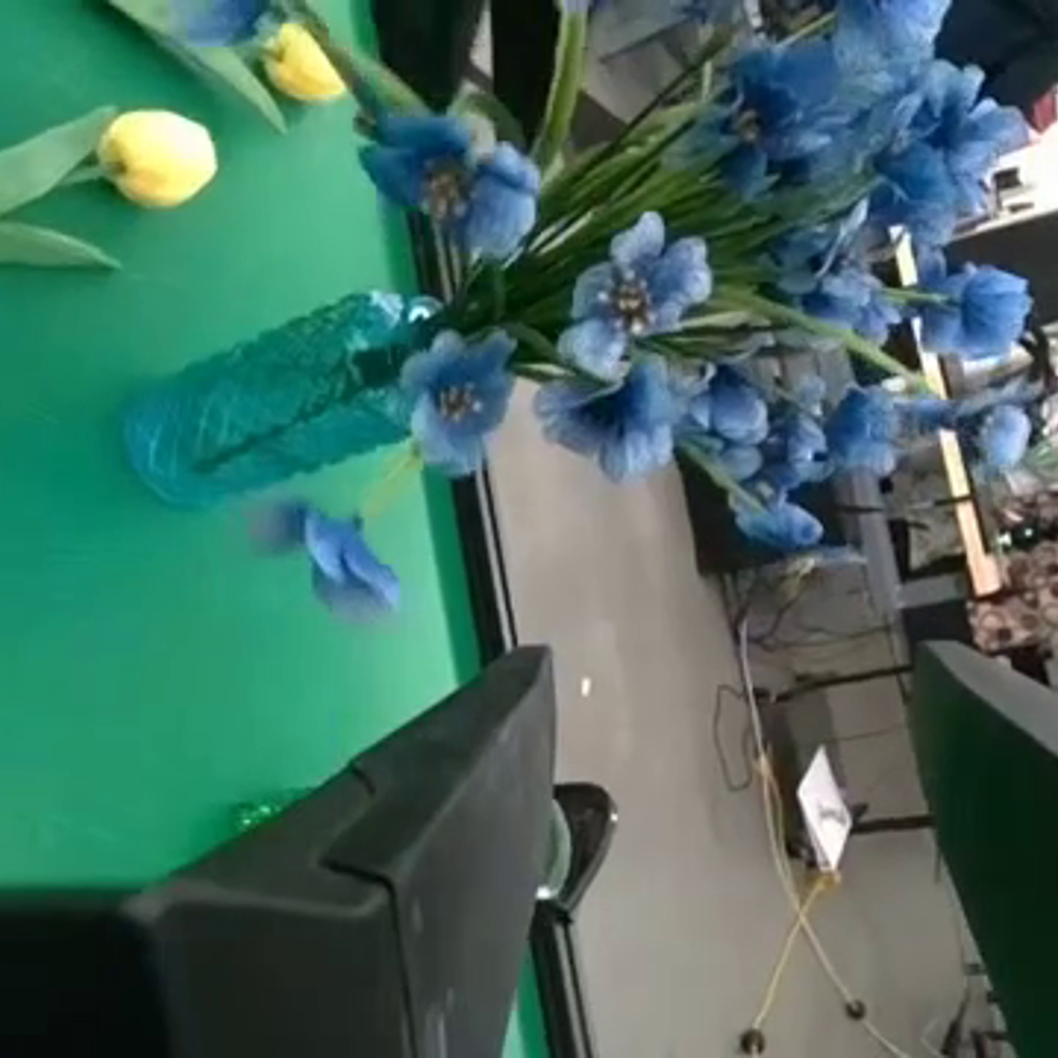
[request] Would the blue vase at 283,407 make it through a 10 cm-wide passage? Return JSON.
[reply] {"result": true}
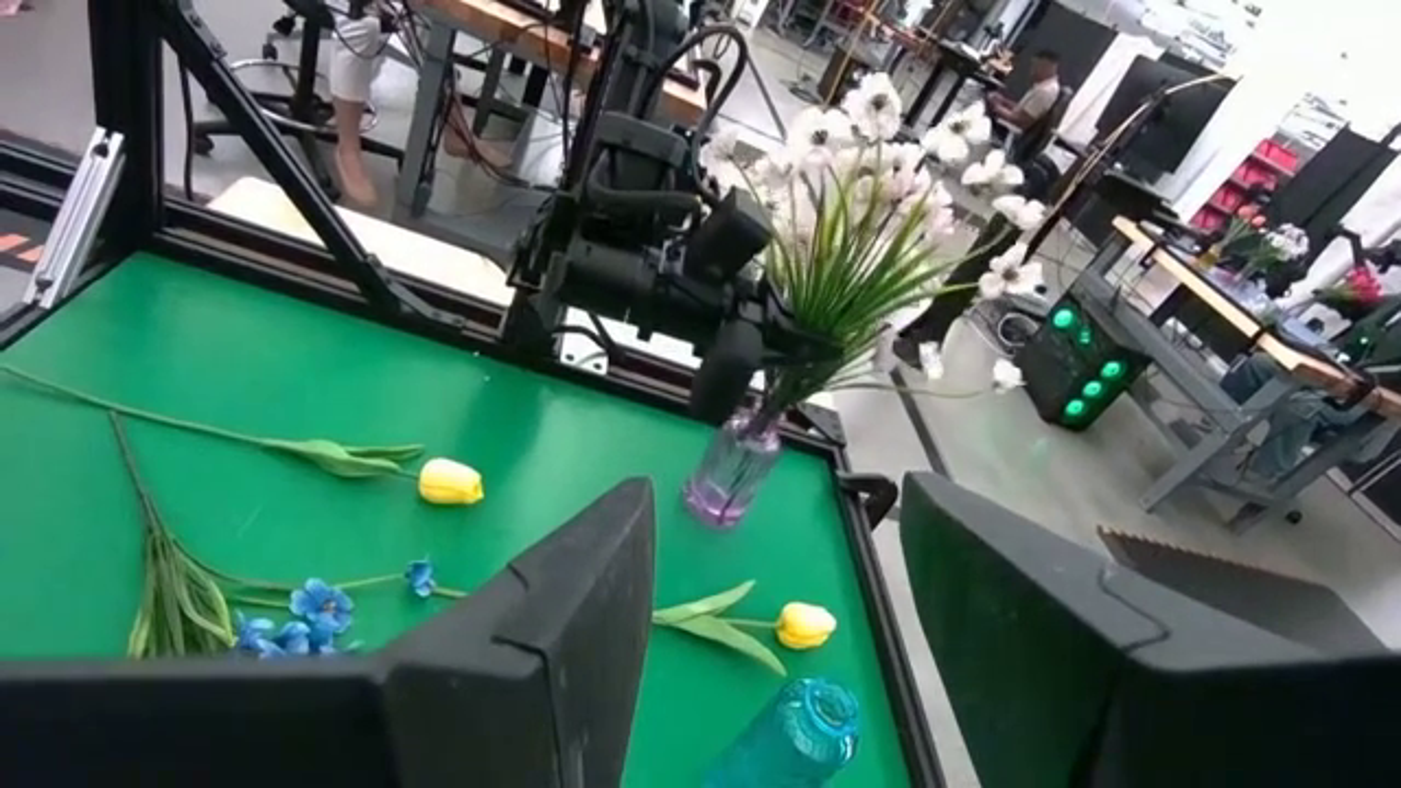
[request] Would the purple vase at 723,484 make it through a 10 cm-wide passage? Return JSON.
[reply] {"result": true}
